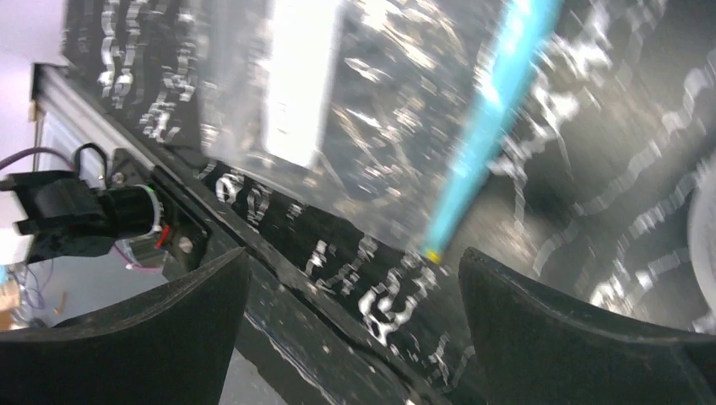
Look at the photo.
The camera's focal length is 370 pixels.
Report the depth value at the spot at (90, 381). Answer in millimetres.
I'd estimate 60 mm.

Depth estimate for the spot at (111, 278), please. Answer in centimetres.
Its depth is about 55.9 cm.

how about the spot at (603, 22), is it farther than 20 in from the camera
no

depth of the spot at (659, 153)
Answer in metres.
I'd estimate 0.213 m.

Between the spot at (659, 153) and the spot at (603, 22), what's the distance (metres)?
roughly 0.085 m

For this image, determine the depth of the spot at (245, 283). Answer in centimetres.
About 14.0 cm.

